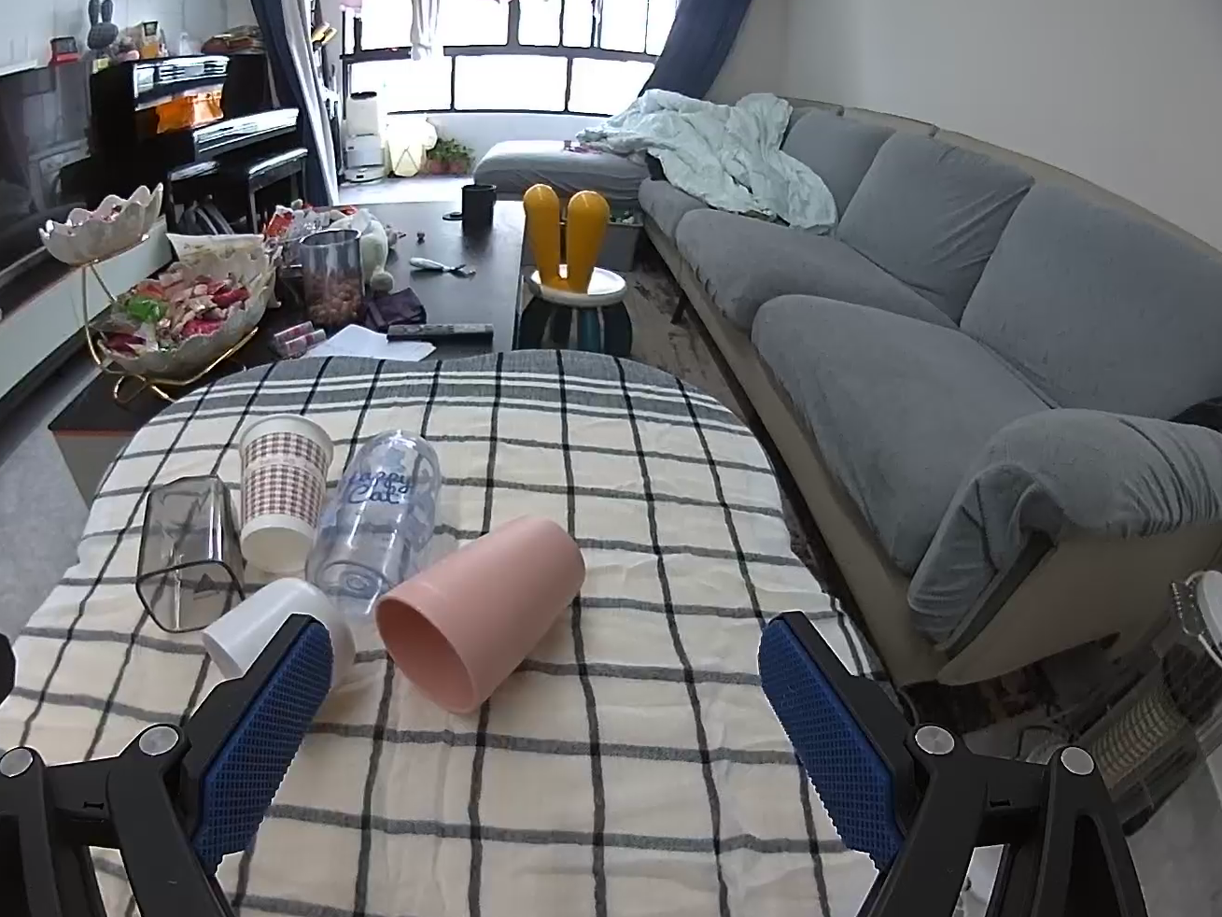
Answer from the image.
> Quick one: is the pink cup @ [461, 622] under 4 cm wide? Write 1 for yes and 0 for no.
0
> Please estimate the real-world length of the pink cup @ [461, 622], taking its longest visible dimension. In cm, please. Reply in plain English.
Somewhere around 12.1 cm.
> Need depth of the patterned paper cup @ [285, 449] from the camera. In cm, please. Reply in plain English.
Approximately 36.7 cm.
